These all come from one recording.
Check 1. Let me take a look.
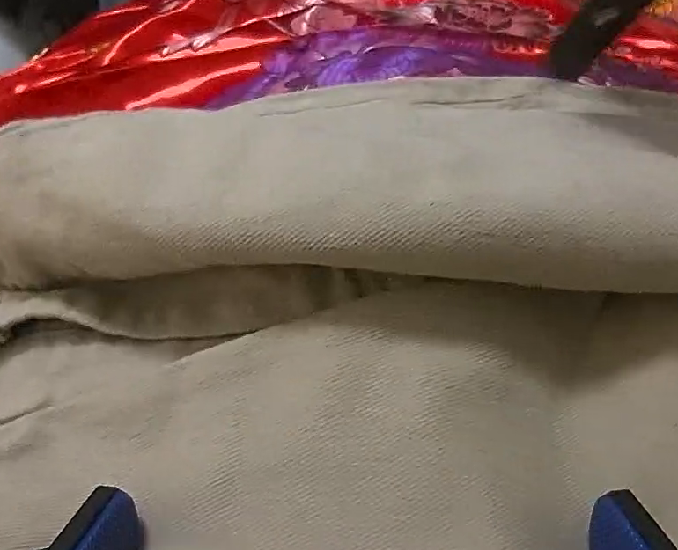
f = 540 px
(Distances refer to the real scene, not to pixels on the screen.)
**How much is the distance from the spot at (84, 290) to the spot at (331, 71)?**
0.184 meters

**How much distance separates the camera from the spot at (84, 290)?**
0.151 meters

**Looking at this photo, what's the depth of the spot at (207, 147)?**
0.158 meters

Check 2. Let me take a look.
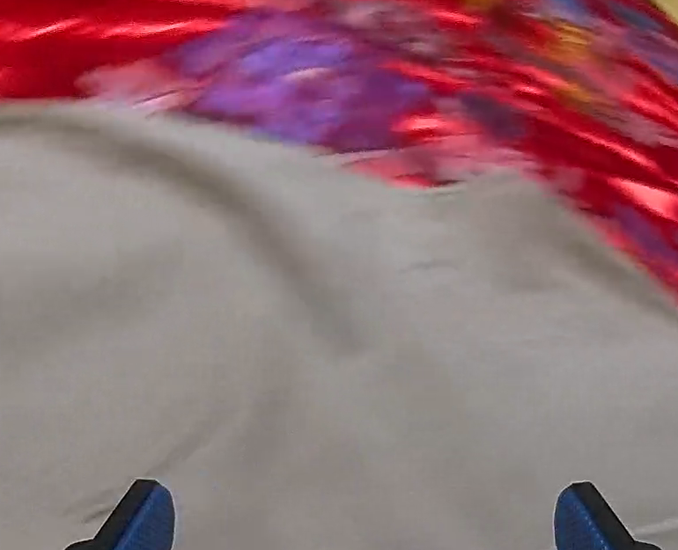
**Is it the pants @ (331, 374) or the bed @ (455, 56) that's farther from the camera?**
the bed

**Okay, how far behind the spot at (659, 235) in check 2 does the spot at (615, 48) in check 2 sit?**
0.282 meters

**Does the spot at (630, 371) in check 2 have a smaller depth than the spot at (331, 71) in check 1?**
yep

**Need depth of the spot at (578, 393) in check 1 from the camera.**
0.111 meters

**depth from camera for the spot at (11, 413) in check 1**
0.130 meters

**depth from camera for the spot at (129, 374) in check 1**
0.137 meters

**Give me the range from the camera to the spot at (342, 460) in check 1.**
0.103 meters

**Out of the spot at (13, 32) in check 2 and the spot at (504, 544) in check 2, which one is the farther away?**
the spot at (13, 32) in check 2

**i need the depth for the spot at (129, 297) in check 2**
0.193 meters

